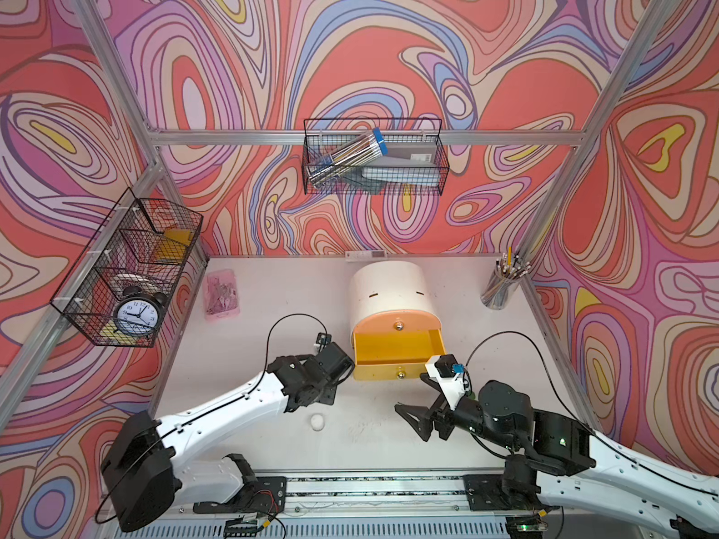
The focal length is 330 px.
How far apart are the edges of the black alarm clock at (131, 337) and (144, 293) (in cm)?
9.1
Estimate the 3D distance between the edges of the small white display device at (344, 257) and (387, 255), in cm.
15.6
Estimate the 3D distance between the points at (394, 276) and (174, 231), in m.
0.61
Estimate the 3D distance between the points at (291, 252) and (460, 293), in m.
0.62
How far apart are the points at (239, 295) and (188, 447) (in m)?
0.73
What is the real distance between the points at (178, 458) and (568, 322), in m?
1.08
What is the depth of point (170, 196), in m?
1.03
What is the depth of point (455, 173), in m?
1.03
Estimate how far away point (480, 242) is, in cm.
123.8
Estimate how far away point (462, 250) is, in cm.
126.0
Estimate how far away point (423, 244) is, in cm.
123.6
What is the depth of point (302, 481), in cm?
77.6
